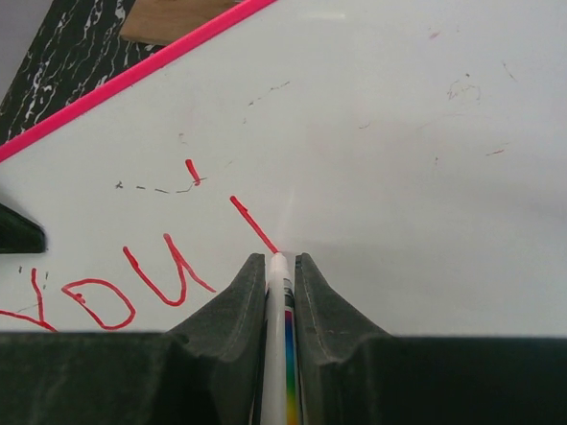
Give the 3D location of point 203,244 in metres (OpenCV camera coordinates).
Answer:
(-0.039, 0.015, 0.202)

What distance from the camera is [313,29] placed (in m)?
0.161

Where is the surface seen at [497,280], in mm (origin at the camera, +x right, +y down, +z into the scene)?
(100, 32, 194)

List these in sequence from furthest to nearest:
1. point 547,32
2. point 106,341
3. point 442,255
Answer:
point 442,255
point 547,32
point 106,341

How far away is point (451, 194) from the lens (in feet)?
0.607

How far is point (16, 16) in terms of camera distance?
0.658m

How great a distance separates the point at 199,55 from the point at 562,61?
0.470 feet

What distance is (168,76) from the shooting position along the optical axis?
0.171 metres

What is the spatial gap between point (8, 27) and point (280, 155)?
0.693m

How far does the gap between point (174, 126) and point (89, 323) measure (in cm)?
12.0

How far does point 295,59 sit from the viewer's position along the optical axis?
16.6 cm

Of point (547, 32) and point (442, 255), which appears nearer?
point (547, 32)

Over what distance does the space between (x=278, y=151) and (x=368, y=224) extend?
0.054m

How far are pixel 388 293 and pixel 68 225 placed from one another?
0.159m

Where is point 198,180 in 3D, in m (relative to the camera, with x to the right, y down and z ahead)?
(-0.039, -0.014, 0.190)

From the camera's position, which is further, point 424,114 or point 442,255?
point 442,255

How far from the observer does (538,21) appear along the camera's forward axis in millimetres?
155

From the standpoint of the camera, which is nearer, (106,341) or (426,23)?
(106,341)

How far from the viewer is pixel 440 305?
20.1 centimetres

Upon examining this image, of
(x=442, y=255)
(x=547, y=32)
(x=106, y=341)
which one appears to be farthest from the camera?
(x=442, y=255)

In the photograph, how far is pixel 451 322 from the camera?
0.204 m

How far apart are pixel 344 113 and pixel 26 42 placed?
0.700 m

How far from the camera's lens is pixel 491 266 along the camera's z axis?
0.631ft
